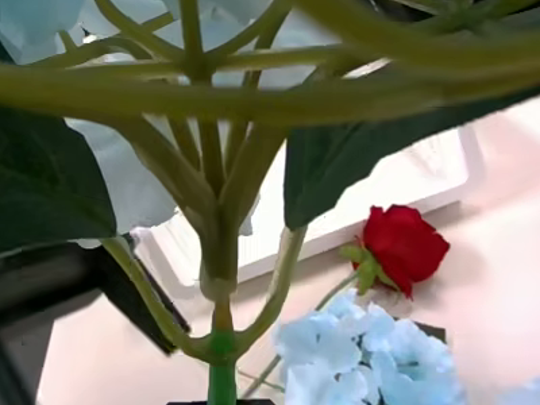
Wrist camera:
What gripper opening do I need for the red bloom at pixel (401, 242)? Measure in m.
I'd put it at 0.079 m.
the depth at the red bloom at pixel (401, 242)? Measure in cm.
Somewhere near 48.4 cm.
